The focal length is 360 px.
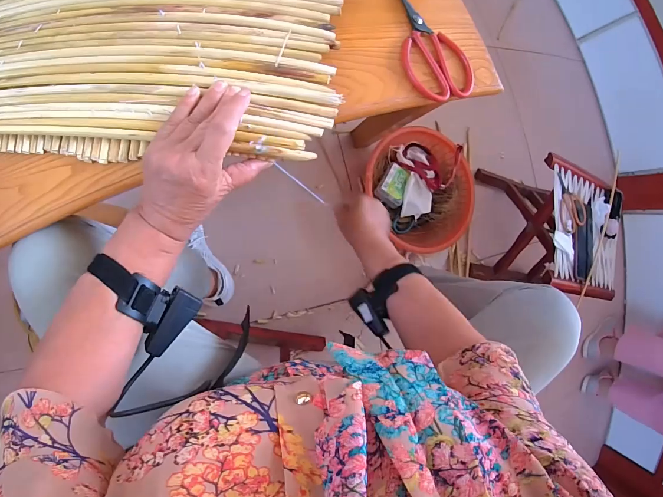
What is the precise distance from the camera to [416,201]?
2.543ft

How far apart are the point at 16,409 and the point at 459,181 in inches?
34.00

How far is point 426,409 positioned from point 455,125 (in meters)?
0.846

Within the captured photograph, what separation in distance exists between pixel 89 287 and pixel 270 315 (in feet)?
1.816

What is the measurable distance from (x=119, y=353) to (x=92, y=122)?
0.213 m

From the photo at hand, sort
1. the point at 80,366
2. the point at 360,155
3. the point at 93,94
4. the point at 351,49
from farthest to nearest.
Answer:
the point at 360,155 > the point at 351,49 > the point at 93,94 > the point at 80,366

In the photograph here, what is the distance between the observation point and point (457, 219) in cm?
80.7

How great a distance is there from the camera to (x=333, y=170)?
80.0 cm

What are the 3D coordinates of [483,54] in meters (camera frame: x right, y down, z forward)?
(0.199, -0.238, 0.377)

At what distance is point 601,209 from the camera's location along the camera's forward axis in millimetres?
683

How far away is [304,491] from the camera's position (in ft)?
0.568

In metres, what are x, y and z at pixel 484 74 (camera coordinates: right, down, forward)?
(0.196, -0.211, 0.381)

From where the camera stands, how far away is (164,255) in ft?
0.940

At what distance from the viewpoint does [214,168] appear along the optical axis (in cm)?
26.5

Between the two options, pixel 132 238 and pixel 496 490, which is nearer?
pixel 496 490

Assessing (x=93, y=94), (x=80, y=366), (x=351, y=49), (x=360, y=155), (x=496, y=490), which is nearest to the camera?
(x=496, y=490)

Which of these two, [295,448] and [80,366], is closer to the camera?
[295,448]

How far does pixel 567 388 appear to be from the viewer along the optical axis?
1120 millimetres

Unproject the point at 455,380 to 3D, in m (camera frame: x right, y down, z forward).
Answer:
(0.122, 0.121, 0.313)

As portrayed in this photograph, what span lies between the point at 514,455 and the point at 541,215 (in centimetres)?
74.6

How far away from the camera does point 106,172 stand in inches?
11.12

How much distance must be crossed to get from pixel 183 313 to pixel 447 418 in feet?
0.801

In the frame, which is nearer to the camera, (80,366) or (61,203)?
(80,366)
